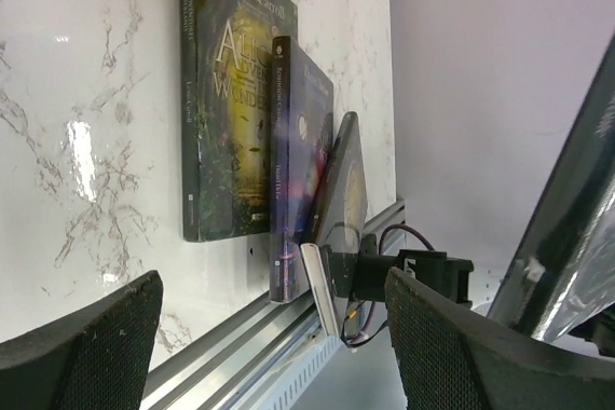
required lateral move for the book located at (302, 91): right
remaining end effector advance to the book located at (302, 91): 24cm
